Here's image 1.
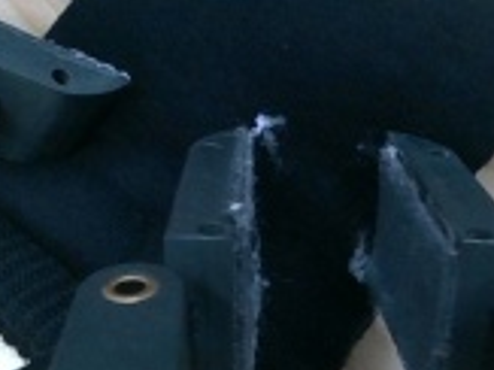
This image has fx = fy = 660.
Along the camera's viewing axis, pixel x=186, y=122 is 4 inches out.
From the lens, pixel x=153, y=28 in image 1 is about 5 inches away.
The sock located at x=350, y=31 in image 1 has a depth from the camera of 5 inches.
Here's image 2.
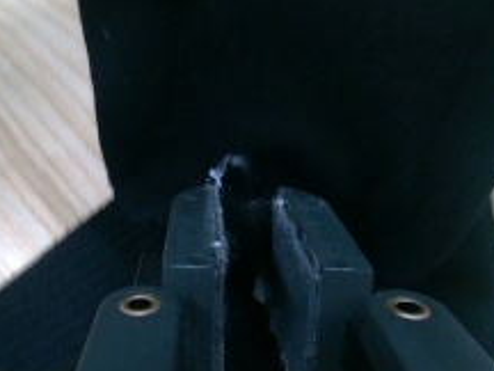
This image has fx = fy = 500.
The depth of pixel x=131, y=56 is 4 inches.
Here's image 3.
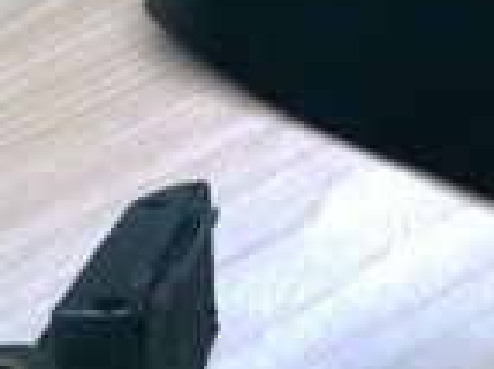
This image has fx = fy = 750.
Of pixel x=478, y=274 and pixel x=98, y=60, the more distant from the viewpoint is pixel x=98, y=60.
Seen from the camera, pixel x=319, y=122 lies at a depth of 6 inches.
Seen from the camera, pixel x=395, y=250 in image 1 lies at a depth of 3 inches.
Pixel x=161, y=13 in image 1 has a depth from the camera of 5 inches.
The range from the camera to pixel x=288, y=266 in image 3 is 6 inches.
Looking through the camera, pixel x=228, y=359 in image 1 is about 3 inches away.
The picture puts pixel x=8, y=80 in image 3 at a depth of 7 inches.
